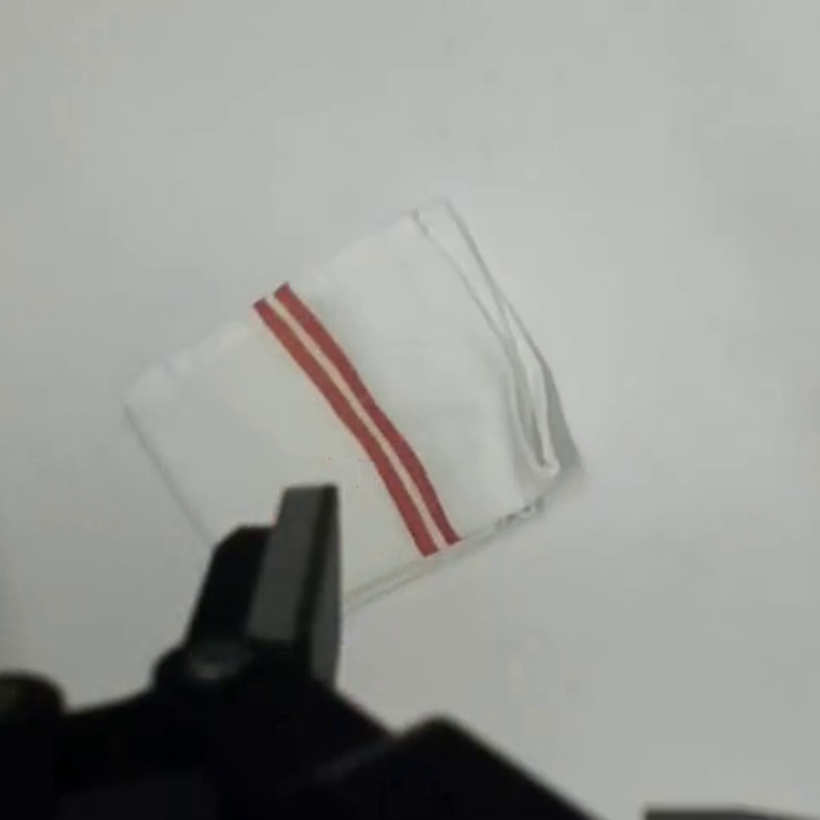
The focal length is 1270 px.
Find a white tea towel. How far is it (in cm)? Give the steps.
Location: (368, 390)
Edges: (277, 288), (433, 556)
Size in pixels = √((433 - 277)² + (556 - 288)²) = 310 px
True size ≈ 14.3 cm
Depth = focal length × true size / size in pixels = 1270 × 14.3 / 310 = 58.6 cm
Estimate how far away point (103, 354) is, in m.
0.639
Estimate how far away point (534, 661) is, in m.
0.597
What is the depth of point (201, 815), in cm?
11.3
